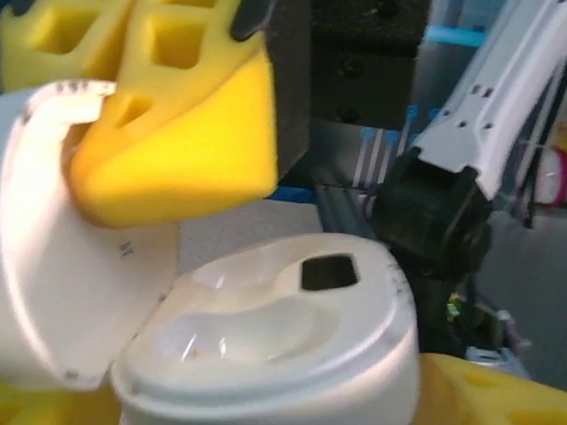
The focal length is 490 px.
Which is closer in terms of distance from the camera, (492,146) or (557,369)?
(492,146)

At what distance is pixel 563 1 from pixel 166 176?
399 mm

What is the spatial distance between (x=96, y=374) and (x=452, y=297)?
44.2 centimetres

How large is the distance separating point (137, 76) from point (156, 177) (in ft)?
0.054

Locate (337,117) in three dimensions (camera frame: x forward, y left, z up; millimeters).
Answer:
(145, -16, 28)

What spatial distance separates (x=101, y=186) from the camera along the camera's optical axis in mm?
67

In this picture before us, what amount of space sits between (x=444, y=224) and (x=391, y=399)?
30.1 cm

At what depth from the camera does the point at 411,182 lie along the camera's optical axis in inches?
14.90

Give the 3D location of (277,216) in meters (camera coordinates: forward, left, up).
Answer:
(0.611, 0.008, -0.005)

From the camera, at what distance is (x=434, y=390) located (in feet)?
0.277

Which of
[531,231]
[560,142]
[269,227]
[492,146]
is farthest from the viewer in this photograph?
[560,142]

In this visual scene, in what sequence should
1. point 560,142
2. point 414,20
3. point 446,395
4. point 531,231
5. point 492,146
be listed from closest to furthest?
1. point 446,395
2. point 414,20
3. point 492,146
4. point 531,231
5. point 560,142

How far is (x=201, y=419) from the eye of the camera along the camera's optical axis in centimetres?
6.6

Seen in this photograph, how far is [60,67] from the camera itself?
78 mm

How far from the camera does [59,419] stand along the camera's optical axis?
0.062 m

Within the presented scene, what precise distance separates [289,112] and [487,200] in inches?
12.45

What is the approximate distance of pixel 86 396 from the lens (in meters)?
0.074

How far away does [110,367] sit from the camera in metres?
0.073

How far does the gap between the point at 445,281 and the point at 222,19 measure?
0.359 metres

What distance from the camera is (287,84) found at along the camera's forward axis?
92 mm

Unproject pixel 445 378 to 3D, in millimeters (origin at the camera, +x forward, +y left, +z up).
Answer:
(80, -26, -27)

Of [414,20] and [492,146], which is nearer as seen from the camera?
[414,20]

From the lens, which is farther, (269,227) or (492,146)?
(269,227)
